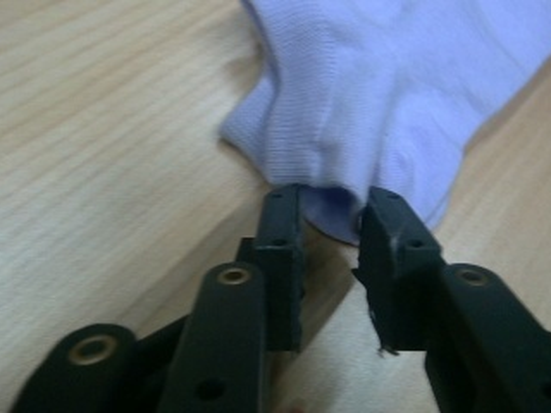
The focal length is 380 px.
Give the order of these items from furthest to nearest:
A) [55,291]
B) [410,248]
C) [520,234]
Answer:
[520,234] > [55,291] > [410,248]

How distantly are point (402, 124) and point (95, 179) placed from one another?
0.093 metres

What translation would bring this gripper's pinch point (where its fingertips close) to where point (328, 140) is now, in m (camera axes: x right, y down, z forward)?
(-0.002, -0.025, -0.016)

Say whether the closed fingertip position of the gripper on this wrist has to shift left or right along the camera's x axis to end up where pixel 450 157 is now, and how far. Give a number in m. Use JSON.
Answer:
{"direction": "right", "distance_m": 0.042}

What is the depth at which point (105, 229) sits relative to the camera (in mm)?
106

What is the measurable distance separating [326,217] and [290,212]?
0.070 ft

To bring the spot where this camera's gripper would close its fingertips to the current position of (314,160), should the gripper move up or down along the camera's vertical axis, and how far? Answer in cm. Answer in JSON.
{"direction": "up", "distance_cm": 2.0}

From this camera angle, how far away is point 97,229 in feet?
0.346

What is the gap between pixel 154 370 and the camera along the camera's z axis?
63mm

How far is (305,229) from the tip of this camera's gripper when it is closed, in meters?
0.013

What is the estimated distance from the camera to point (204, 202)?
113mm

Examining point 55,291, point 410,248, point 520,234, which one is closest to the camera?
point 410,248

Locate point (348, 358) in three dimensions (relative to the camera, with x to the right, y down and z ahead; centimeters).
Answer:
(2.1, 4.4, 10.6)

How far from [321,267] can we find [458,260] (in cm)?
4.6

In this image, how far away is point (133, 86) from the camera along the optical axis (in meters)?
0.121

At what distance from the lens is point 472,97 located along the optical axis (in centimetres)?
13.3

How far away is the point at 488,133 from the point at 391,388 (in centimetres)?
10.2

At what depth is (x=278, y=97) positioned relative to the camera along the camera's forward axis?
105mm

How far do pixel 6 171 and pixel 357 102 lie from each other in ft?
0.322

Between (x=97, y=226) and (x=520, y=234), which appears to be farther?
(x=520, y=234)

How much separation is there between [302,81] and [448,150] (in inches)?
2.20

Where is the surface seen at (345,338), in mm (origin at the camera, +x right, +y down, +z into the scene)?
(20, 38, 107)

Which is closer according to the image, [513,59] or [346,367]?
[346,367]

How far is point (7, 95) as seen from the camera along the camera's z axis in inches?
4.44

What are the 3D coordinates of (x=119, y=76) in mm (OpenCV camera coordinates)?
(-49, -41, 121)

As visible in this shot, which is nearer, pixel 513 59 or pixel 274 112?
pixel 274 112

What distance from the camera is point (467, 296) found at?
61 mm
